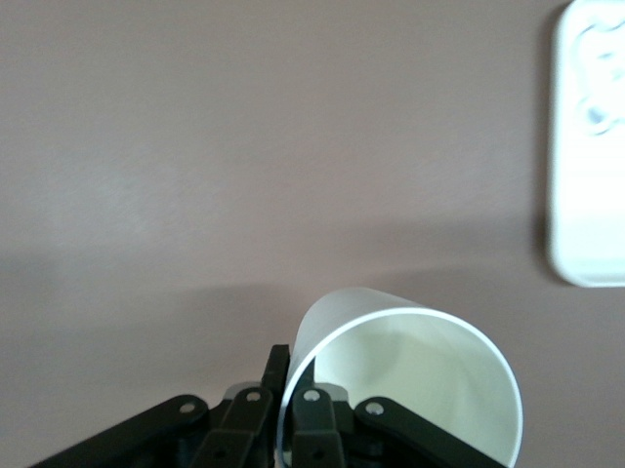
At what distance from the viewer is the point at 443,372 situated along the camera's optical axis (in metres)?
0.18

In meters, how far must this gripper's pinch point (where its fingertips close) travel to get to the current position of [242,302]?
0.13

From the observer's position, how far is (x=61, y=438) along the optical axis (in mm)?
287

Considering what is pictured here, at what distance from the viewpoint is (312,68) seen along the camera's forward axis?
280 mm

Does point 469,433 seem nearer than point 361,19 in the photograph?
Yes

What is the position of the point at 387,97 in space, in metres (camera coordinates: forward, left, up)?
(0.283, -0.054, 0.105)

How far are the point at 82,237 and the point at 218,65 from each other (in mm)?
162

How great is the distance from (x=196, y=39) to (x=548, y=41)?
0.869 feet

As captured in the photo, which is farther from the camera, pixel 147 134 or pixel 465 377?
pixel 147 134

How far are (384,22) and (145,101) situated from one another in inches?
7.35

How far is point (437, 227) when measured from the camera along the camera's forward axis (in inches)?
11.43

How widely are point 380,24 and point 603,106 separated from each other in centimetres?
18.2

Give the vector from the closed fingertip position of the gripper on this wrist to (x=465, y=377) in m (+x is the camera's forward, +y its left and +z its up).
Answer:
(0.001, -0.076, 0.001)

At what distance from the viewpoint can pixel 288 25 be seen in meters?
0.28

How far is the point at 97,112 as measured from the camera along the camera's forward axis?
275 millimetres

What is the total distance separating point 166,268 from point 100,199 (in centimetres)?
7.0

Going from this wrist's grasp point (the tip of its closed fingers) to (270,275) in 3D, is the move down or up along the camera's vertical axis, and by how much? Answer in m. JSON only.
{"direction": "up", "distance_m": 0.034}

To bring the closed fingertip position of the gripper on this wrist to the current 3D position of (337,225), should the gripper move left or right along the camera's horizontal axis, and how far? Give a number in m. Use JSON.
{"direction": "right", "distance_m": 0.027}

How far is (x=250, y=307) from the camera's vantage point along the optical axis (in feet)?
0.94

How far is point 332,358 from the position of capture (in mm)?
202

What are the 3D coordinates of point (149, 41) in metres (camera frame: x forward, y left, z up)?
(0.274, 0.121, 0.144)

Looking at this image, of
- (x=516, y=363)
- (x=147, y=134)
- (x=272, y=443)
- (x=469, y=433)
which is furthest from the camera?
(x=516, y=363)

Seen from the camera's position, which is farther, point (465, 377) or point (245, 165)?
point (245, 165)

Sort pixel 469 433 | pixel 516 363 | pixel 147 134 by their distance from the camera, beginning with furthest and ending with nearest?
pixel 516 363, pixel 147 134, pixel 469 433

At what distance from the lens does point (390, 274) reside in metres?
0.29

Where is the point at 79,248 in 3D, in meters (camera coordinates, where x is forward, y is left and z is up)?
(0.280, 0.176, -0.007)
